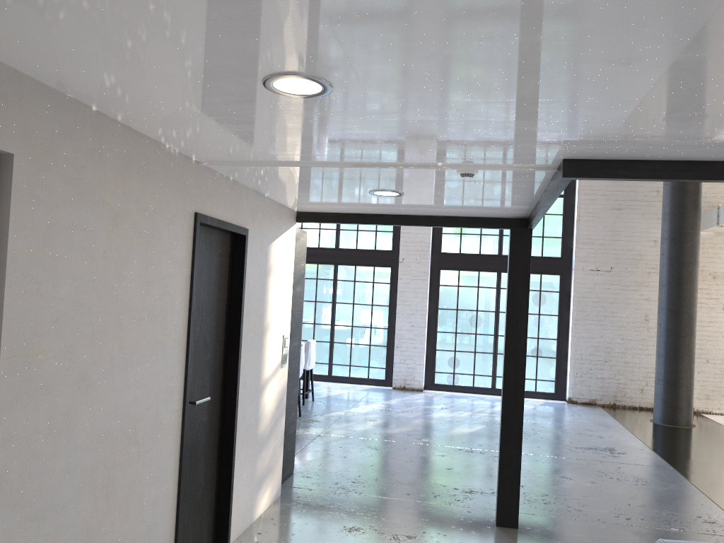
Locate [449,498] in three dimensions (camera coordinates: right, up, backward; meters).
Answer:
(0.72, -1.79, -5.17)

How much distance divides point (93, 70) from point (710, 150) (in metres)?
2.30

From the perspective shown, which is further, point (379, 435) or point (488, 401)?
point (488, 401)

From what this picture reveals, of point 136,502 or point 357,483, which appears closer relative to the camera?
point 136,502

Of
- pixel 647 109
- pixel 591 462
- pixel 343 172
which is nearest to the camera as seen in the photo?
pixel 647 109

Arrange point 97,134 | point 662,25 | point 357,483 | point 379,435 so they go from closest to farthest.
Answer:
point 662,25, point 97,134, point 357,483, point 379,435

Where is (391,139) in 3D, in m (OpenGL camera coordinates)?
(0.12, 0.59, -2.61)

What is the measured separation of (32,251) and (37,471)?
0.76 meters

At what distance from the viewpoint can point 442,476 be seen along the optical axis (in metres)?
5.81

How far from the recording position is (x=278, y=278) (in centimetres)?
471

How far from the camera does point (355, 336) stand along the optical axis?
11.7 metres

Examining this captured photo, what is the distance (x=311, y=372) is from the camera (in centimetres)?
946

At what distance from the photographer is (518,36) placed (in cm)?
154

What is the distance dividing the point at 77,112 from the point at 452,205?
2.61m

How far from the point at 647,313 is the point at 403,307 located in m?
4.12

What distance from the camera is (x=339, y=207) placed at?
185 inches

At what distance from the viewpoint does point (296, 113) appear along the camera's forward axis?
2.30 meters

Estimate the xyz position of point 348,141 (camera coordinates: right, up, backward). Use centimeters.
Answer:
(-6, 60, -267)

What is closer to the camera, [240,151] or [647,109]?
[647,109]

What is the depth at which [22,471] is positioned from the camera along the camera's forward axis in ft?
6.90

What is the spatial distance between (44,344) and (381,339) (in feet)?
31.5

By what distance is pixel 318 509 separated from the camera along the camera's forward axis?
15.6 feet

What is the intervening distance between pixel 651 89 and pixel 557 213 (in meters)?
9.67
